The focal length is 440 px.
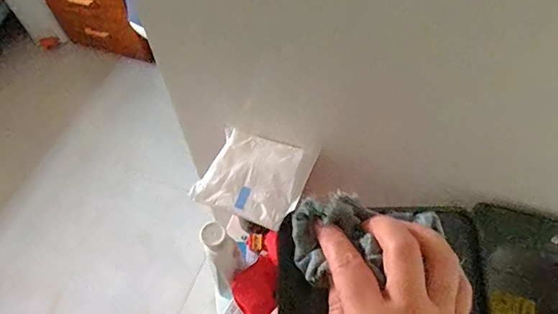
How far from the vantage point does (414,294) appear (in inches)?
9.81

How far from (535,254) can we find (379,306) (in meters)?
0.298

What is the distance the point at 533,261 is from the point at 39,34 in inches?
80.18

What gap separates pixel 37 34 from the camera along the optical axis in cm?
191.0

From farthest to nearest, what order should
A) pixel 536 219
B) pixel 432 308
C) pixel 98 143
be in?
pixel 98 143 → pixel 536 219 → pixel 432 308

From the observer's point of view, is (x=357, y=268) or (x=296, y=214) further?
(x=296, y=214)

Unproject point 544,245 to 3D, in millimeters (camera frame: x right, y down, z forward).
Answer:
(278, 93, 457)

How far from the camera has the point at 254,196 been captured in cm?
50.5

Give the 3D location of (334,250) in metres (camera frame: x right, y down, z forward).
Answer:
(0.035, 0.059, 0.276)

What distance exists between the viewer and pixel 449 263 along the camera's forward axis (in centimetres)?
26.4

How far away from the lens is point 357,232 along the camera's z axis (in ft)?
0.967

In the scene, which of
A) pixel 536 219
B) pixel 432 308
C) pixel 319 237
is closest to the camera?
pixel 432 308

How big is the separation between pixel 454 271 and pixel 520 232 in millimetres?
255

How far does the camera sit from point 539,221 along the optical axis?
0.463 m

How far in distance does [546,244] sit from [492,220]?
56 mm

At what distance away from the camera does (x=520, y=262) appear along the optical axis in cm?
45.9

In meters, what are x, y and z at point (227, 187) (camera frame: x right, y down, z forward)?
(-0.060, 0.036, 0.508)

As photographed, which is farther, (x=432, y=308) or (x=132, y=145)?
(x=132, y=145)

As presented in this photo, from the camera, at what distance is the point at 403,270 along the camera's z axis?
25.2 centimetres

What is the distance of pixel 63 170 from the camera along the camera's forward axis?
1.509m

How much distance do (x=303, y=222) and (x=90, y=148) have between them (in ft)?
4.689

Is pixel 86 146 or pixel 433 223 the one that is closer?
pixel 433 223

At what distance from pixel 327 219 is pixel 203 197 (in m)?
0.248
